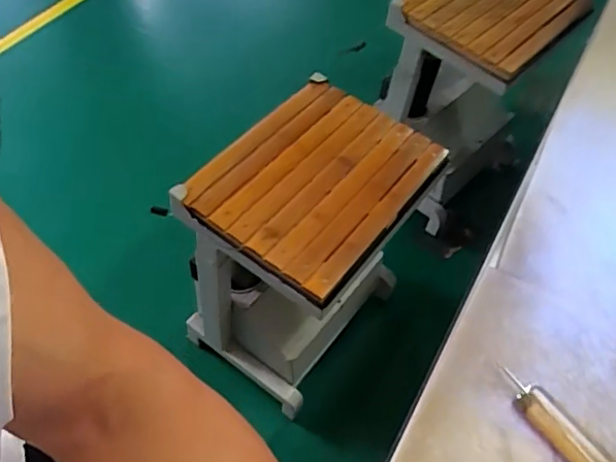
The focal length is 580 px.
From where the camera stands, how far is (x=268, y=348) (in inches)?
43.29

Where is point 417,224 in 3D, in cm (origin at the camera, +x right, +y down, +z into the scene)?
(28.4, -1.7, 151.5)

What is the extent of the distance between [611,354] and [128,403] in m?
0.382

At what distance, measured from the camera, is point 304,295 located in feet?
2.649

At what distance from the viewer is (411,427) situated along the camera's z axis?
434 millimetres

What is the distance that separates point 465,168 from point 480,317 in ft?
3.865

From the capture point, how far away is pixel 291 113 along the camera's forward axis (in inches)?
39.42

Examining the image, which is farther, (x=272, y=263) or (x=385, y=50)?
(x=385, y=50)

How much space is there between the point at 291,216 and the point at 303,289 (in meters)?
0.127

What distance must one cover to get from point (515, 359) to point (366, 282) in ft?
2.610

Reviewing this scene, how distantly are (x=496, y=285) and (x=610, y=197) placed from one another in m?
0.182

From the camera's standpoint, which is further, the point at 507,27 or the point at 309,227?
the point at 507,27

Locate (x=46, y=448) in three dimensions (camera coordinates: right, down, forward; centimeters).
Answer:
(-14.4, 11.9, 31.9)

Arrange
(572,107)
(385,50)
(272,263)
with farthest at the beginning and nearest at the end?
(385,50) → (272,263) → (572,107)

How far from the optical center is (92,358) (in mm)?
312

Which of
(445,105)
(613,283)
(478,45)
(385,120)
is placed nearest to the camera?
(613,283)

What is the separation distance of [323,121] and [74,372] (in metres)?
0.760

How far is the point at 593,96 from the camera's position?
0.673 m

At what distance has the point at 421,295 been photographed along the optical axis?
1.226 metres

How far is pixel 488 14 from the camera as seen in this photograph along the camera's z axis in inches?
47.51

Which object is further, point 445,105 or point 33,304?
point 445,105

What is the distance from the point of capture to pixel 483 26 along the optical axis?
1182mm

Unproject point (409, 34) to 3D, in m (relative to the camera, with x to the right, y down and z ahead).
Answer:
(0.205, -0.399, 1.183)
